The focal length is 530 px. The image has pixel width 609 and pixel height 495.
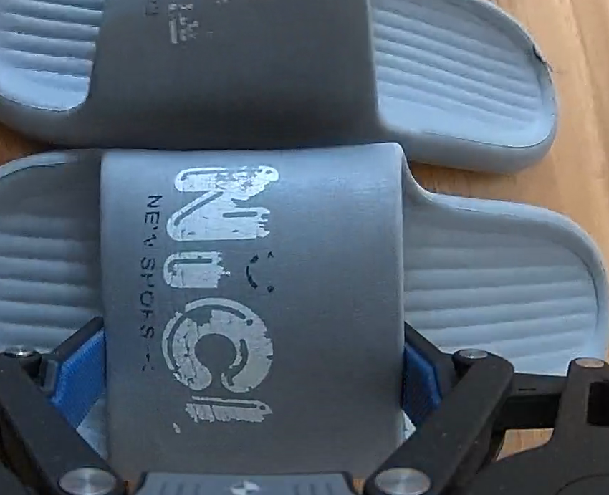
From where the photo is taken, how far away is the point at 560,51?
0.261 meters

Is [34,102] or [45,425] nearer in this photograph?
[45,425]

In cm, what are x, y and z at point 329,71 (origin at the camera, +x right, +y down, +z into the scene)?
(0.8, -5.4, 15.9)

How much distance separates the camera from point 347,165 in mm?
137

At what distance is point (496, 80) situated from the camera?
0.711 feet

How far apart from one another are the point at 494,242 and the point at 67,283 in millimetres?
149

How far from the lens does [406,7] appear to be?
203 mm

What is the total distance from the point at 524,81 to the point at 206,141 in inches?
6.02

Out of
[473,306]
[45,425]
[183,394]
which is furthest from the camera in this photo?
[473,306]

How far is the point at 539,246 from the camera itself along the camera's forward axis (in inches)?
8.05

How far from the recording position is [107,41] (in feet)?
0.487

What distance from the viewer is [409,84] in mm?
197

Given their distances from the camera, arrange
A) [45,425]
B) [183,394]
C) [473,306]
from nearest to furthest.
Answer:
1. [45,425]
2. [183,394]
3. [473,306]

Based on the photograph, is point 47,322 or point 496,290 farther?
point 496,290

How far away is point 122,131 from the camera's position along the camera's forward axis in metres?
0.153

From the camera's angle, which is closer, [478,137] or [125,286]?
[125,286]

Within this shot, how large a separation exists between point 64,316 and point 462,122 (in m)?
0.159

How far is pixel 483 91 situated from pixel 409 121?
0.050m

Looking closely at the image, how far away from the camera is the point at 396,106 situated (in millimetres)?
190

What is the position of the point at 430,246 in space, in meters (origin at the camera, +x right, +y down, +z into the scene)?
(0.044, 0.000, 0.182)

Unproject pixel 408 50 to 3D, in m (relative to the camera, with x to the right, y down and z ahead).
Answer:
(0.042, -0.078, 0.201)

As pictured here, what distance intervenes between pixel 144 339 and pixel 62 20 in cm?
11.3

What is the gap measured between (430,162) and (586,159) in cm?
11.0
